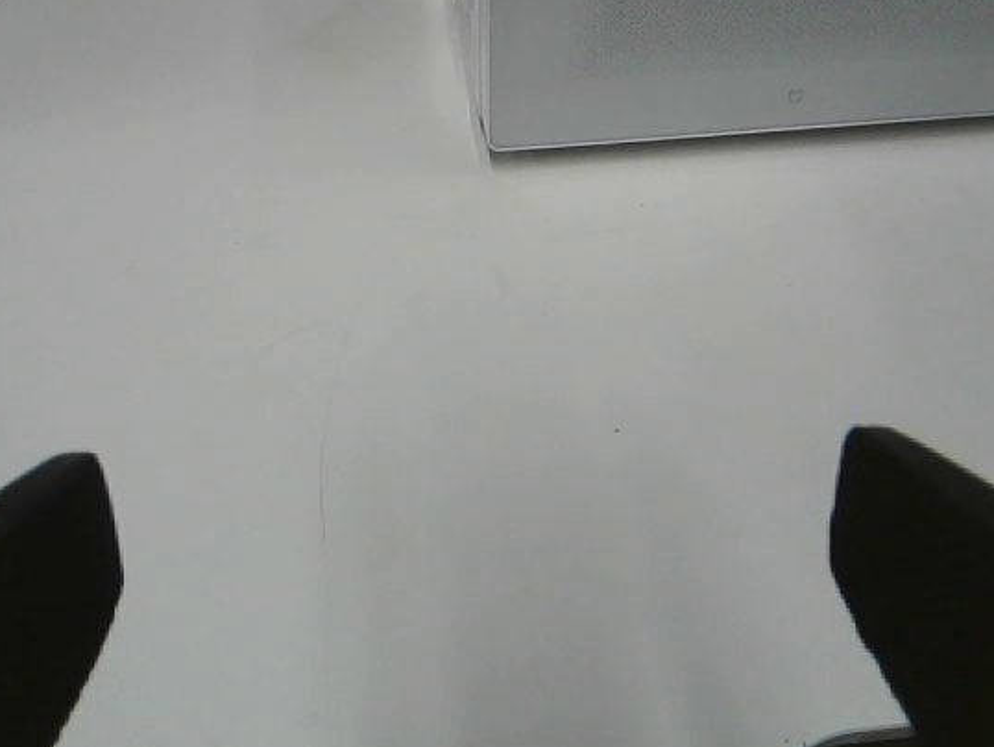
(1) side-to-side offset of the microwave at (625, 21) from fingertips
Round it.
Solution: Right: 3 in.
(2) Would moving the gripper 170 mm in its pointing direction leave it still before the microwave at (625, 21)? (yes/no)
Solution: Yes.
